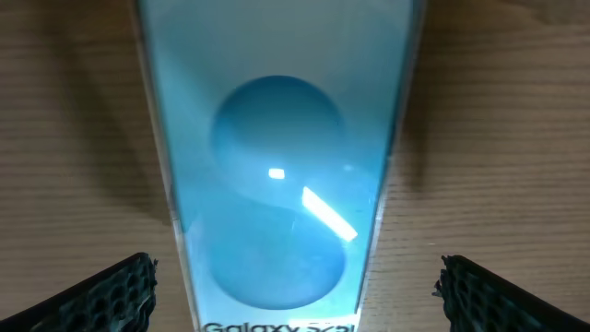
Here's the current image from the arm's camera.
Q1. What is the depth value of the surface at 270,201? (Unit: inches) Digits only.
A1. 4

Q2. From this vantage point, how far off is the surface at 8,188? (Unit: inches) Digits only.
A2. 4

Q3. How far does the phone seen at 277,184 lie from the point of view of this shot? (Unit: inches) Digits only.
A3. 4

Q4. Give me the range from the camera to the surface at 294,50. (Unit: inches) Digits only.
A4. 3

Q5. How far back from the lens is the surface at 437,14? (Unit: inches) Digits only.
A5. 3

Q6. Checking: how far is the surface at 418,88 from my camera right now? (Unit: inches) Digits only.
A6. 4

